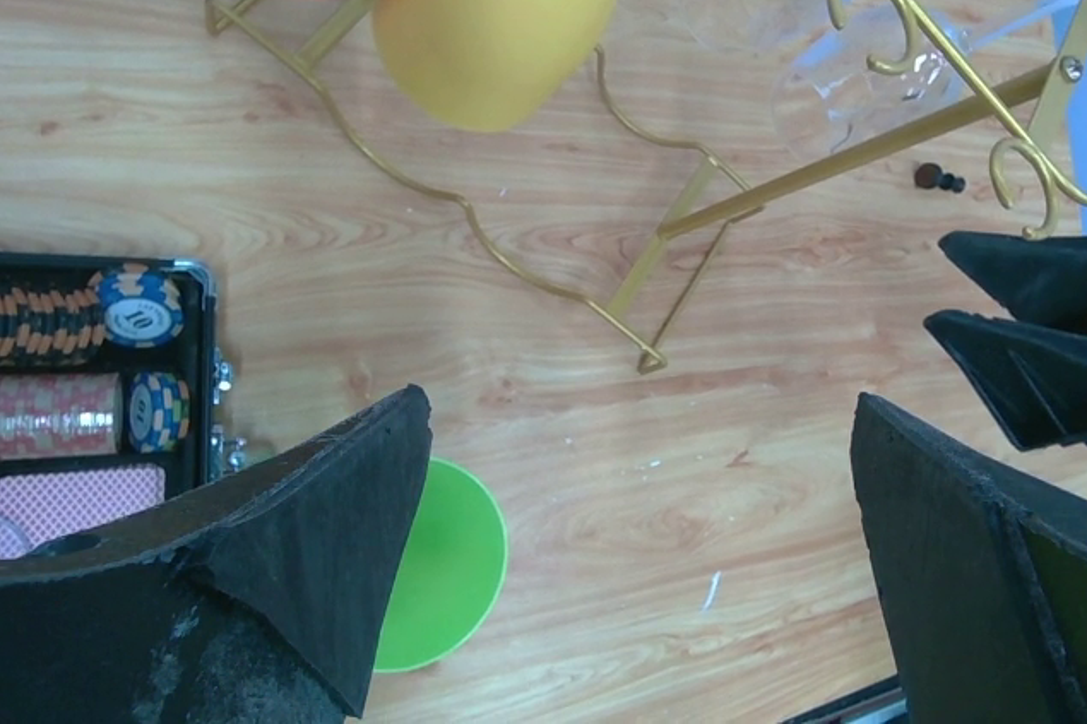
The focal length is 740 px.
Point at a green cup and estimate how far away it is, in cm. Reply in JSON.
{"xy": [456, 553], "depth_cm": 32.6}
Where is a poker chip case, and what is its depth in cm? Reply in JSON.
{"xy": [12, 351], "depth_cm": 33.9}
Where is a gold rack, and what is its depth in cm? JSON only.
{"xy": [1045, 86], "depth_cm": 25.1}
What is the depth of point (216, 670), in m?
0.07
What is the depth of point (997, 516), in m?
0.09
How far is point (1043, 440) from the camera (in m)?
0.34
